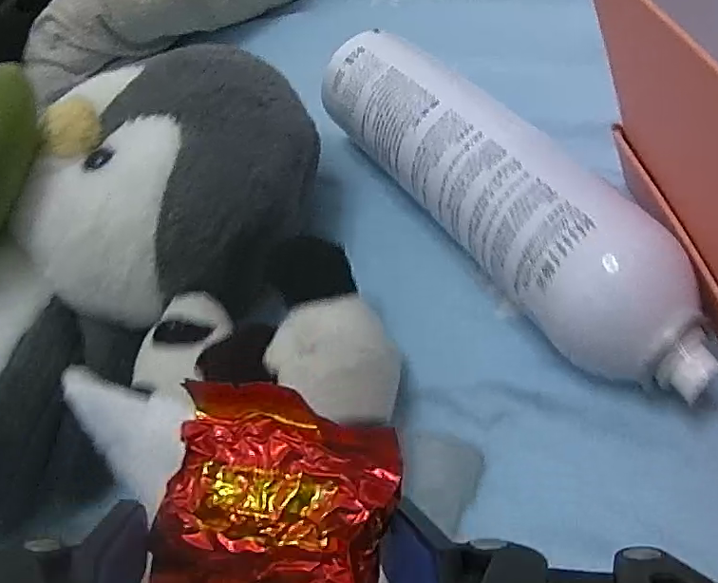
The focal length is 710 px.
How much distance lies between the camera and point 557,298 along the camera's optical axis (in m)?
0.239

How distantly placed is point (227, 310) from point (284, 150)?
7.4 centimetres

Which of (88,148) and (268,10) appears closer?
(88,148)

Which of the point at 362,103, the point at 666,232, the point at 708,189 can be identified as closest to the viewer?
the point at 708,189

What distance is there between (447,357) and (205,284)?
0.342 ft

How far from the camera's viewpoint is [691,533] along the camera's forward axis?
0.682 ft

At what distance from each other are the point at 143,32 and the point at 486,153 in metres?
0.307

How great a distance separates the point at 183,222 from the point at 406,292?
10.1 cm

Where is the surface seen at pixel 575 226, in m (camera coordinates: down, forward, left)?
(-0.023, 0.237, -0.075)

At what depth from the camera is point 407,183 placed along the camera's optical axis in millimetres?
312

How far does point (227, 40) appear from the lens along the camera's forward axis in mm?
487

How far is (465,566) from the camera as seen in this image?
0.326 ft

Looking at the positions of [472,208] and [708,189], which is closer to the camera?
[708,189]

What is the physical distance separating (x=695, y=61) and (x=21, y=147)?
0.258 m

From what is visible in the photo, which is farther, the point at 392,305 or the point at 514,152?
the point at 392,305

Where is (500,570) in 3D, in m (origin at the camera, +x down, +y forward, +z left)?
(0.037, 0.088, -0.020)

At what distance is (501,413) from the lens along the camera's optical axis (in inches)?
10.36

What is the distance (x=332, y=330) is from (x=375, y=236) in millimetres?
84

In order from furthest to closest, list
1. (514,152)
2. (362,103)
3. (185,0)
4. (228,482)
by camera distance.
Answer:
(185,0) > (362,103) > (514,152) > (228,482)

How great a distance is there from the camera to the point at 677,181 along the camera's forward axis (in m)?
0.233

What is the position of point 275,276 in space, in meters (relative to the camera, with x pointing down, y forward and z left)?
(-0.006, 0.283, 0.033)

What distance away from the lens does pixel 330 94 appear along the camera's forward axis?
348 millimetres

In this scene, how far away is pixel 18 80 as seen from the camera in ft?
0.925
